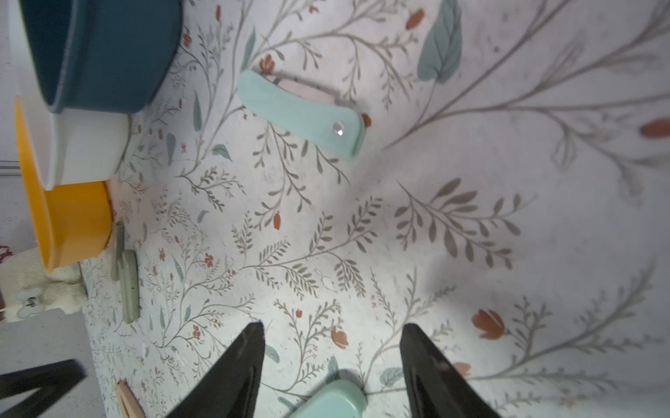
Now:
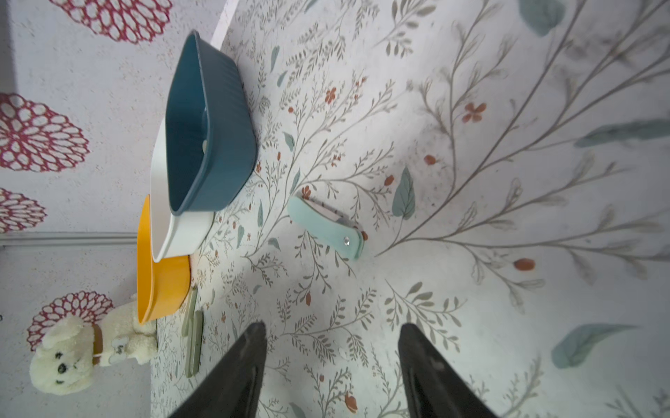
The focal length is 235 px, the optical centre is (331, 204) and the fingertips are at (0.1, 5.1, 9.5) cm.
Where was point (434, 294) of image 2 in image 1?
[480, 193]
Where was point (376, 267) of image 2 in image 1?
[383, 165]
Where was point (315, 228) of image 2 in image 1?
[285, 117]
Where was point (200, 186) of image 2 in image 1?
[83, 60]
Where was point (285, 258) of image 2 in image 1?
[239, 170]
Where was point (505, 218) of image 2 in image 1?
[642, 51]
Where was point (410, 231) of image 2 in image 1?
[448, 101]
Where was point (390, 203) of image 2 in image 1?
[415, 60]
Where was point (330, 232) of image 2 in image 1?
[309, 120]
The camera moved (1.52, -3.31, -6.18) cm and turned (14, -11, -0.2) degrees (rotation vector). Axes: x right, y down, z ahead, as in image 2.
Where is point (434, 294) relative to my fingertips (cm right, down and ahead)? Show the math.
Same point in image 1: (480, 193)
Lens distortion: small
Corrected for the turn = (480, 193) rotated by (-14, 11, 0.2) degrees = (557, 255)
Disparity in x = 557 - 434 = 123 px
Pixels from centre = 557 - 331 = 226 px
Depth = (focal length * move right - pixels from centre * move ahead) / disparity = (235 * 1.52 - 226 * (-6.18)) / 123 = (357.2 - (-1396.68)) / 123 = 1753.88 / 123 = 14.3 cm
Right of the camera: about 6.3 cm
Down from the camera: about 5.1 cm
Offset = (right, down, depth) - fingertips = (6.3, 5.1, 14.3) - (0.1, 5.1, 9.5) = (6.2, 0.0, 4.8) cm
Is that point where the fingertips would close? no
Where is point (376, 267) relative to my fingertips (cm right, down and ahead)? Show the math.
Same point in image 1: (383, 165)
Lens distortion: small
Corrected for the turn = (383, 165) rotated by (-14, 11, 0.2) degrees = (432, 223)
Disparity in x = 432 - 376 = 56 px
Pixels from centre = 432 - 331 = 101 px
Depth = (focal length * move right - pixels from centre * move ahead) / disparity = (235 * 1.52 - 101 * (-6.18)) / 56 = (357.2 - (-624.18)) / 56 = 981.38 / 56 = 17.5 cm
Right of the camera: about 3.3 cm
Down from the camera: about 4.4 cm
Offset = (right, down, depth) - fingertips = (3.3, 4.4, 17.5) - (0.1, 5.1, 9.5) = (3.2, -0.7, 8.0) cm
Is that point where the fingertips would close? no
